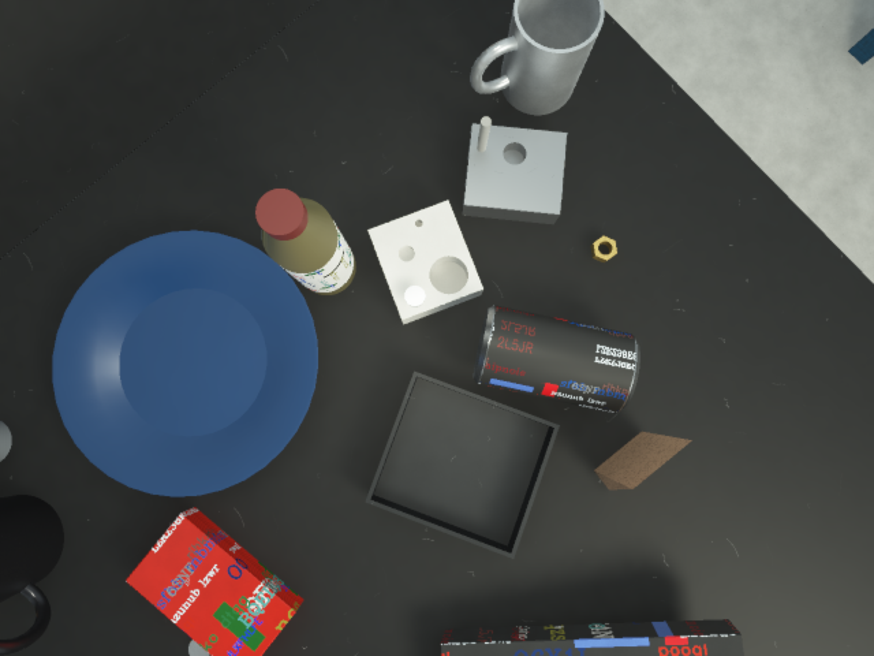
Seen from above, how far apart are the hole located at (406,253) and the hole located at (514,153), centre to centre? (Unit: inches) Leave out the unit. 5.0
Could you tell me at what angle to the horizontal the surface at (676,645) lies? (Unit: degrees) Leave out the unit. 9
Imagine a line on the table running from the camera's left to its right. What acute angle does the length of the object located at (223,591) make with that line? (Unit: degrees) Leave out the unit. 39
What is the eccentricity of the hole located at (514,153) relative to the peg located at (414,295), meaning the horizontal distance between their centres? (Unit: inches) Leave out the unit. 5.9
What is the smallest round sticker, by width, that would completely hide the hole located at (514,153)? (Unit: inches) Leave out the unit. 0.8
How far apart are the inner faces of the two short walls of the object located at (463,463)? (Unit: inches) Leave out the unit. 4.7
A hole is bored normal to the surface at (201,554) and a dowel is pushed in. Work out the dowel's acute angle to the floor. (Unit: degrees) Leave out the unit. 90
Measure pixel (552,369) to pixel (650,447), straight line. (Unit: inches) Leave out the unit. 3.8
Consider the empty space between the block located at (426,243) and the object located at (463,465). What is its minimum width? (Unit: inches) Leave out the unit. 1.7
